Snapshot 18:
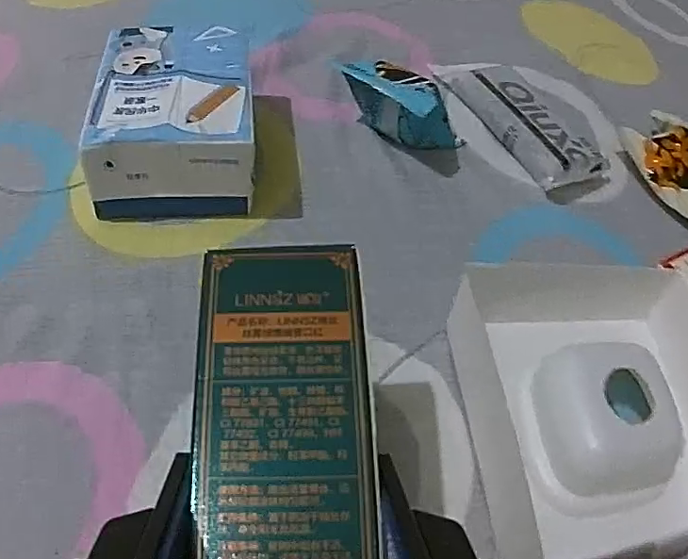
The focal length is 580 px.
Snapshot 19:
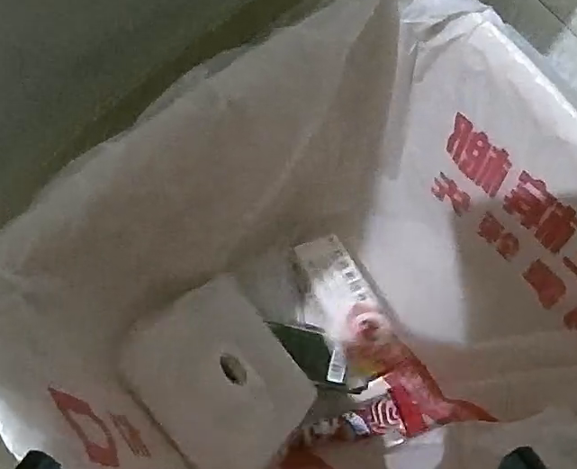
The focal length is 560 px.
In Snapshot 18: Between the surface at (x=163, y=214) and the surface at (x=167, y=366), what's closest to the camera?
The nearer one is the surface at (x=167, y=366).

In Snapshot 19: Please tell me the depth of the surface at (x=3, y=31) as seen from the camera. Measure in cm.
12.6 cm, roughly.

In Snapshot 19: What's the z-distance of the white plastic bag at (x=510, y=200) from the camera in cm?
Around 23.8 cm.

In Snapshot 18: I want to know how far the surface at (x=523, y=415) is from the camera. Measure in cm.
The camera is 18.4 cm from the surface at (x=523, y=415).

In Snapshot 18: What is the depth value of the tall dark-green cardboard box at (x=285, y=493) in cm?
Depth: 9.8 cm.

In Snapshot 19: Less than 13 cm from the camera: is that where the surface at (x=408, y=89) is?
Nope.

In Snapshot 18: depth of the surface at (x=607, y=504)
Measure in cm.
Somewhere near 16.9 cm.

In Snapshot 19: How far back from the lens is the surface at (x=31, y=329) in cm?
It's roughly 17.6 cm from the lens.

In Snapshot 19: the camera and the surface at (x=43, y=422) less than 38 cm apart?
Yep.

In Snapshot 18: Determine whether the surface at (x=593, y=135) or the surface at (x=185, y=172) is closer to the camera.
The surface at (x=185, y=172) is in front.

